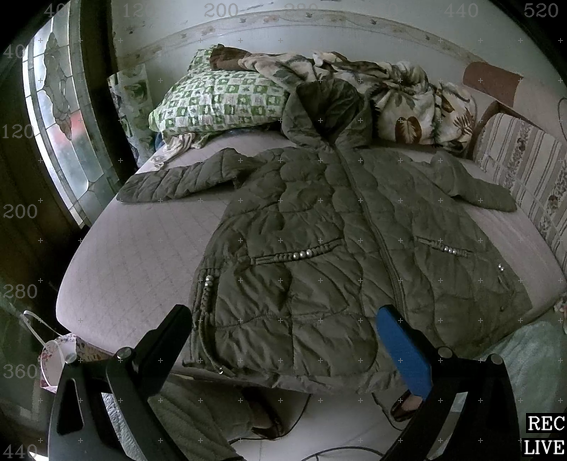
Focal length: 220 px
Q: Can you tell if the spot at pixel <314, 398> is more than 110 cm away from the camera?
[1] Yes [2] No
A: [2] No
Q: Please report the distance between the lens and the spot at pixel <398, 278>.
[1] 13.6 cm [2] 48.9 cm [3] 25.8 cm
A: [3] 25.8 cm
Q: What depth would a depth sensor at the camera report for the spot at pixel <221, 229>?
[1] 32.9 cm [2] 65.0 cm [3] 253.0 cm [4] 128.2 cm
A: [1] 32.9 cm
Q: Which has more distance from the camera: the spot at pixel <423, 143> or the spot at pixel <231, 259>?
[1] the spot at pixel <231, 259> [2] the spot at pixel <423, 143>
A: [2] the spot at pixel <423, 143>
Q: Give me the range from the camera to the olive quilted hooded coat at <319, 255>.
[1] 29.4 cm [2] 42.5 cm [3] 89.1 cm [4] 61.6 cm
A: [1] 29.4 cm
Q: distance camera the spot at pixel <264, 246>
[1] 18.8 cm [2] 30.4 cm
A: [2] 30.4 cm
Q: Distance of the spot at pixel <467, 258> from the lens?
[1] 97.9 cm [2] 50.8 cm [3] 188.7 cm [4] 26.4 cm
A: [4] 26.4 cm
